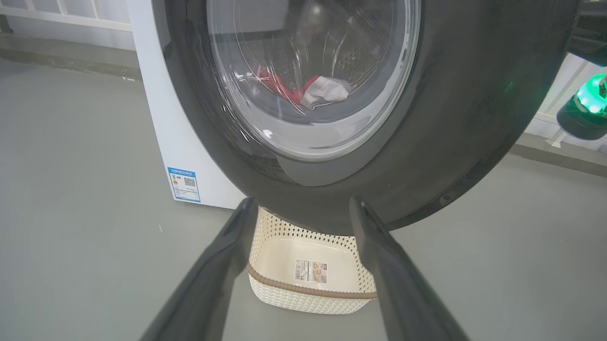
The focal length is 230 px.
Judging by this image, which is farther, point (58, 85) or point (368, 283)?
point (58, 85)

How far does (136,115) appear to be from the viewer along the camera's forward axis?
100.1 centimetres

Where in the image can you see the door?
(474, 94)

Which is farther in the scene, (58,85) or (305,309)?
(58,85)

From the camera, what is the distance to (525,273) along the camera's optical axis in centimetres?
70.2

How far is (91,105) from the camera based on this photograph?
101.2 centimetres

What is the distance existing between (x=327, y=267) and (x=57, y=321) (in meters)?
0.573

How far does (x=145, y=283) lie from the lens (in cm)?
50.2

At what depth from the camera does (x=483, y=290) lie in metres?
0.632

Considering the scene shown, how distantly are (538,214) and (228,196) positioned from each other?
1.259 m

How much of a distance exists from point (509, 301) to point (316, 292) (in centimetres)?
60.9

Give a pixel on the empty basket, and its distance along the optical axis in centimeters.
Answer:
(284,251), 61.8 centimeters

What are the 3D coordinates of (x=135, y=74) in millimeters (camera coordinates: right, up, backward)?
(-888, 585, -1180)

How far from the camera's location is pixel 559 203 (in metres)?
1.059

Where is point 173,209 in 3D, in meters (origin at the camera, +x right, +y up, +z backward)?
(-0.376, -0.071, -0.664)

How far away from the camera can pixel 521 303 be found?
620mm

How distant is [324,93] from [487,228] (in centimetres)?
79.1

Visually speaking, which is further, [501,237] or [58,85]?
[58,85]

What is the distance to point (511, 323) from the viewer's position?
57.1cm
